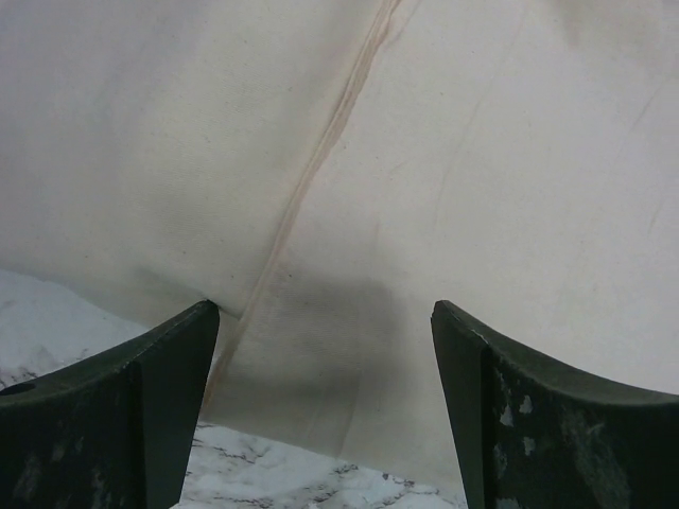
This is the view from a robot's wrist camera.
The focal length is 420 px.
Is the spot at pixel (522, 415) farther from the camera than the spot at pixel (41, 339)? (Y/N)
N
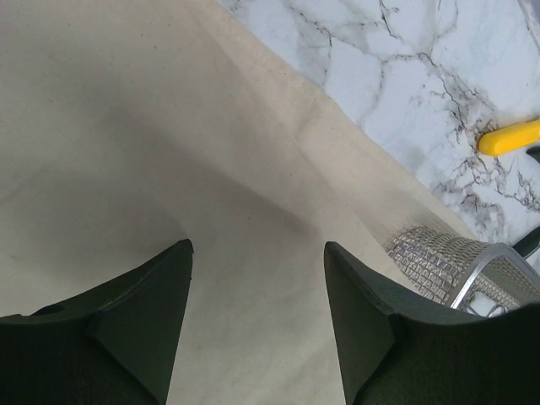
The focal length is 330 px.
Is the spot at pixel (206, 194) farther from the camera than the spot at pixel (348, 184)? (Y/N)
N
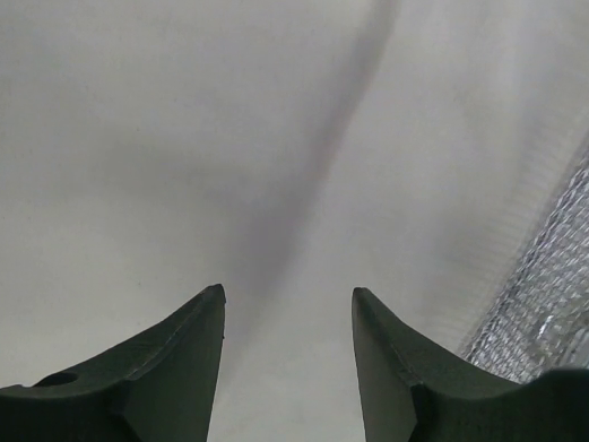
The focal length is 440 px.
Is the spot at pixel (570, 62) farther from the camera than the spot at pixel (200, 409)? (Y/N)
Y
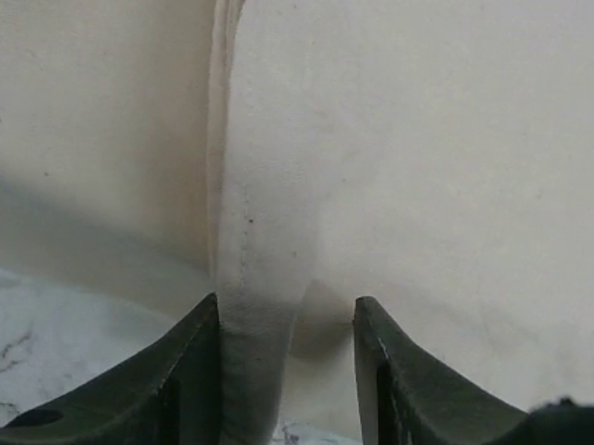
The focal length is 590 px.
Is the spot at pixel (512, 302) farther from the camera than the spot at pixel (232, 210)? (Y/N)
Y
